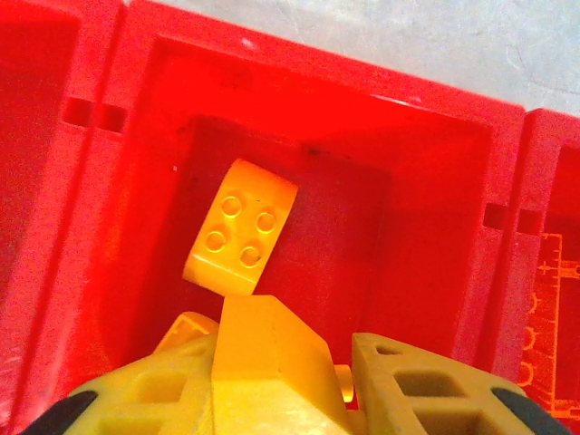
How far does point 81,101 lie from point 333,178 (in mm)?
114

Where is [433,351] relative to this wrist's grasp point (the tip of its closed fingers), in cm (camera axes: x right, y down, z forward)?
(4.5, 0.6, 1.8)

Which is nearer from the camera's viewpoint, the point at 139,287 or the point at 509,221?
the point at 509,221

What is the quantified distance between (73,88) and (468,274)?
0.122 m

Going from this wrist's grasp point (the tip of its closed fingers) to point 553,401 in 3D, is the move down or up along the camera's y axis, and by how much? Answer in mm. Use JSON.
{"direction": "down", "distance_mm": 47}

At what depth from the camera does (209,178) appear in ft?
0.562

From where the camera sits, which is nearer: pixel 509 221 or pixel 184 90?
pixel 509 221

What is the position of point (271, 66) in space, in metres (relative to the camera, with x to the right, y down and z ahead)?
(-0.004, -0.043, 0.100)

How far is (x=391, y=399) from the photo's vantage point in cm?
6.1

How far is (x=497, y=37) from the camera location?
188 mm

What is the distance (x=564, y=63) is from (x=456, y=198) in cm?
14.3

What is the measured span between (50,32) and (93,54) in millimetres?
29

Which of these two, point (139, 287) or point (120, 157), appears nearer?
point (120, 157)

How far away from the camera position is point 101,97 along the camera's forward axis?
96 millimetres

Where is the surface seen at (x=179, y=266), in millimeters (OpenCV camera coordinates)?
(-50, 23, 168)

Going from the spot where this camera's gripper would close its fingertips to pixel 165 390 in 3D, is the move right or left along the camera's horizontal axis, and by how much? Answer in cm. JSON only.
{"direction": "left", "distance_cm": 2.6}

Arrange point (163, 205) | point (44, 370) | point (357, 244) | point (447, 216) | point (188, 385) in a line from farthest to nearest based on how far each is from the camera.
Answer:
point (357, 244) > point (163, 205) > point (447, 216) > point (44, 370) > point (188, 385)

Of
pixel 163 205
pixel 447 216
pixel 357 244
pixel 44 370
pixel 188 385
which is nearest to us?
pixel 188 385

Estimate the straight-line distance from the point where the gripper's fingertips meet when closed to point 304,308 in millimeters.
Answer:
83

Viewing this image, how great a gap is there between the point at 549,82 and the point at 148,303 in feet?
0.759

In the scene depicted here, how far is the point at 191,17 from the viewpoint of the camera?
3.87 inches

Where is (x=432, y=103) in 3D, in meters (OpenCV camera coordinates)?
(0.043, -0.033, 0.103)

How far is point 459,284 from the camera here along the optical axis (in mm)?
105

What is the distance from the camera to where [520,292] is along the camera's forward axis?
102mm

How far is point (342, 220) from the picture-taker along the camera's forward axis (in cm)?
17.7

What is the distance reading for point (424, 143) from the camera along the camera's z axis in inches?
4.93
